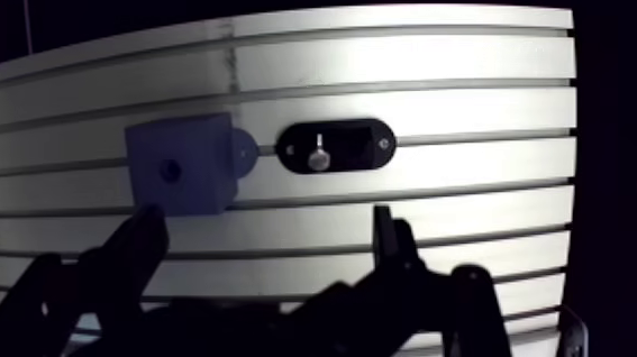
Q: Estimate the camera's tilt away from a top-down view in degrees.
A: 13
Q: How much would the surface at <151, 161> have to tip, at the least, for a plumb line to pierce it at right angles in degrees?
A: 0
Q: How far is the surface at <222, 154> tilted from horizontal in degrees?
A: 89
